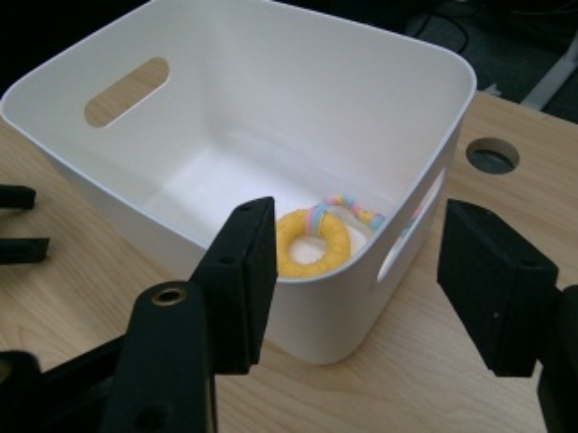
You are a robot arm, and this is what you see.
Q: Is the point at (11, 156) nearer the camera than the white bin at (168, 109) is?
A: no
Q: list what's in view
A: white bin, yellow ring toy with pastel loop, wooden table, black gripper fingers, cables
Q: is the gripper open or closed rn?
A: The gripper is open.
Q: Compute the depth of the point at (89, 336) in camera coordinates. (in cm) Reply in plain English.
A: The distance between the lens and the point at (89, 336) is 31.8 cm.
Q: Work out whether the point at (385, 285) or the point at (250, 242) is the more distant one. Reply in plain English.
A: Between the point at (250, 242) and the point at (385, 285), the one that lies farther from the camera is the point at (385, 285).
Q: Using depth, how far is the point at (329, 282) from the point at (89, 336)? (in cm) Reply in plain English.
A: The 3D distance between the point at (329, 282) and the point at (89, 336) comes to 24.4 cm.
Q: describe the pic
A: A black gripper is over a light wooden table beside a white plastic bin with a yellow ring-shaped toy and a pastel multicoloured loop inside.
